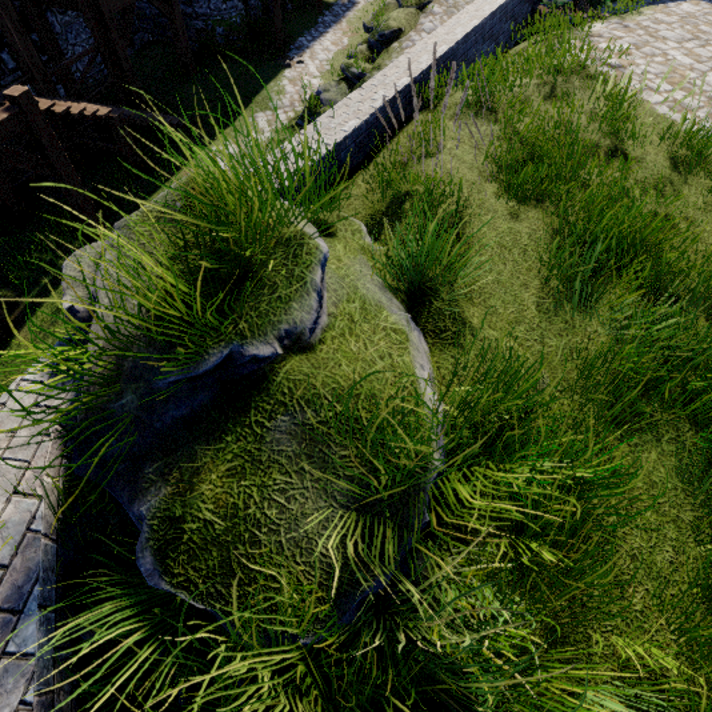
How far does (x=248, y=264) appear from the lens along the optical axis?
266cm

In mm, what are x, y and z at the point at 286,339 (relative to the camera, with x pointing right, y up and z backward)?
(-406, 107, -2546)

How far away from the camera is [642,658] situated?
7.56 feet

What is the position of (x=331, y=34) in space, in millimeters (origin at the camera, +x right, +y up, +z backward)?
(-1017, 13515, -17093)

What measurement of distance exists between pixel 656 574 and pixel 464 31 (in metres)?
8.47

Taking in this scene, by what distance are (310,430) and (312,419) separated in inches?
4.4

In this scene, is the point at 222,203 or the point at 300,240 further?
the point at 300,240

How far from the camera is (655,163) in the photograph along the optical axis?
16.1 ft

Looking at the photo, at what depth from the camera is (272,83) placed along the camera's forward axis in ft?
47.3

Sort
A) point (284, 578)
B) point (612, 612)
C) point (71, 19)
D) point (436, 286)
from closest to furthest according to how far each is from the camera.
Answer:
point (284, 578), point (612, 612), point (436, 286), point (71, 19)

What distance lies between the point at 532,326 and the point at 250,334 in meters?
2.34

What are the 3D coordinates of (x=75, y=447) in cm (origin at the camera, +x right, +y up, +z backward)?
(-154, -49, -250)

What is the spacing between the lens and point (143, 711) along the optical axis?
2.49 meters

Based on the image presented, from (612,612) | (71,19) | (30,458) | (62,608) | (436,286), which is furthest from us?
(71,19)

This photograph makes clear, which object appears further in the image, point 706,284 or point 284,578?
point 706,284

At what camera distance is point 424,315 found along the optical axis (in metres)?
3.43

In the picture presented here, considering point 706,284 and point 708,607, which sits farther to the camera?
point 706,284

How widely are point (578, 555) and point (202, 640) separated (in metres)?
2.03

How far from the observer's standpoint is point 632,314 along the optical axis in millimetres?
3316

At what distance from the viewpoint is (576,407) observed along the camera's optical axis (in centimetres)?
309

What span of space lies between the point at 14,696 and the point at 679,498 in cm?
386

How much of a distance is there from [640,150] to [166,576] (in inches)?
258

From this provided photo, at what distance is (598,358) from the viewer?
312 centimetres
